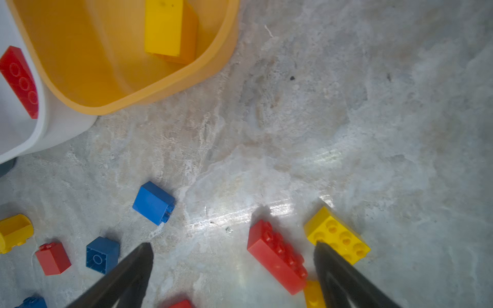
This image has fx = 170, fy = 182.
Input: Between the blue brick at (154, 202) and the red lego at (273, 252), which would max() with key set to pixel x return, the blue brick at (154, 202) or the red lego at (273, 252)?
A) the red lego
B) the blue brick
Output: A) the red lego
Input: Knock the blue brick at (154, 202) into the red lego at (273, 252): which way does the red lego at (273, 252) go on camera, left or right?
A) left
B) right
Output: B) right
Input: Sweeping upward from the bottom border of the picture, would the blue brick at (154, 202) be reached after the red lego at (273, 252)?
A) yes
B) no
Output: A) yes
